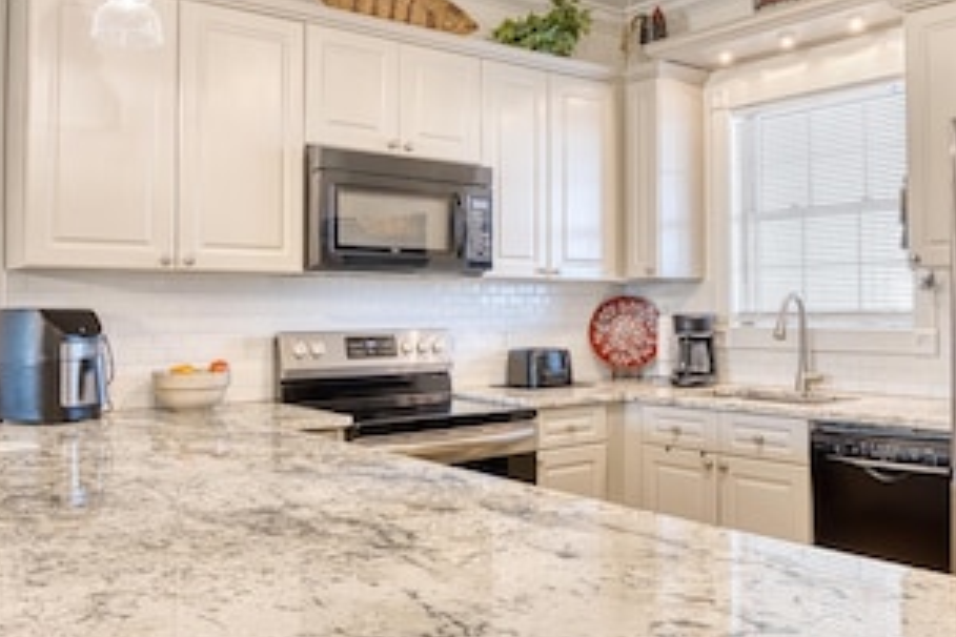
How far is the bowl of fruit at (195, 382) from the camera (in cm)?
319.9
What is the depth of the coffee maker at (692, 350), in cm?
429.7
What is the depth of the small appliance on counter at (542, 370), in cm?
418.4
